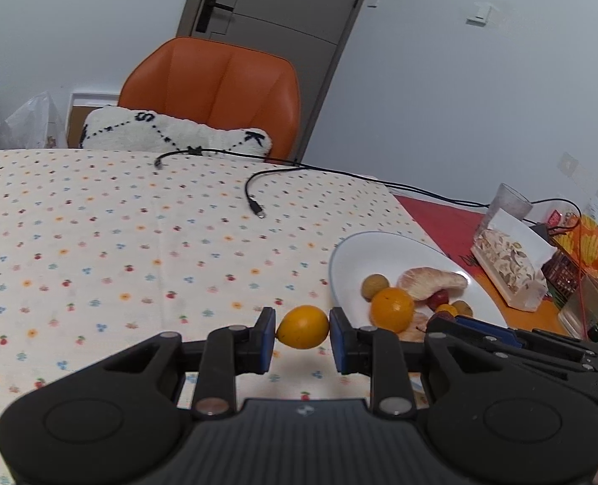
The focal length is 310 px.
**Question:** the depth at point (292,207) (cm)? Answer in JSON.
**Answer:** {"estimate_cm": 40.2}

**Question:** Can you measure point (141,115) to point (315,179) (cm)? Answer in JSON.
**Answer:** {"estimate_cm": 46.7}

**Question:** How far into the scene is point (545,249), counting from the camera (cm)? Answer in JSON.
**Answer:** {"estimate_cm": 37.6}

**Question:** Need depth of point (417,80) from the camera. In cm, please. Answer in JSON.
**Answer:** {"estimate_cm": 107.6}

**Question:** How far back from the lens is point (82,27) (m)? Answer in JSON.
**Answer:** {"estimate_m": 0.946}

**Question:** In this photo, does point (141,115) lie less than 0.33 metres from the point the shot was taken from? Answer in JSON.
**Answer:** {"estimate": false}

